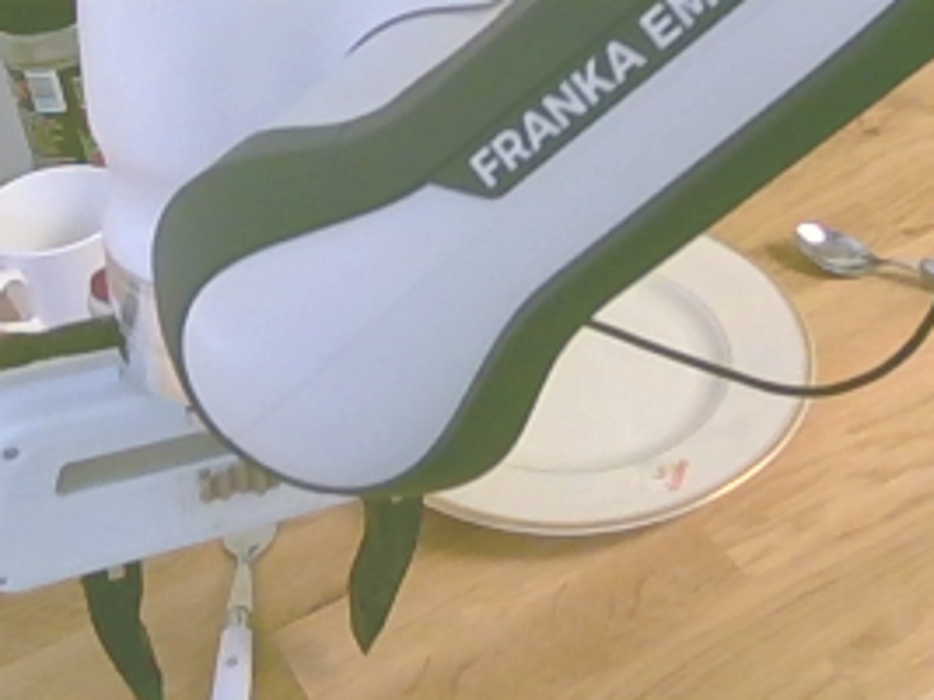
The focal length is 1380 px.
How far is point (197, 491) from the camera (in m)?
0.493
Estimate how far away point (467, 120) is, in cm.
28.6
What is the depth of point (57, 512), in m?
0.471
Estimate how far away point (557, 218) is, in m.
0.290
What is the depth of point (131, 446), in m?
0.473
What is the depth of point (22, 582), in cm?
48.0
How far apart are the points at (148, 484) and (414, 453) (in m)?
0.202
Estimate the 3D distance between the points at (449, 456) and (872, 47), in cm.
13.6
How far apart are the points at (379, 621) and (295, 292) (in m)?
0.316
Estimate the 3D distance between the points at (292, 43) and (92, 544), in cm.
20.7
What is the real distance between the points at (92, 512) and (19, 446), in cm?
4.1
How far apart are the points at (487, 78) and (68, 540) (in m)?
0.288
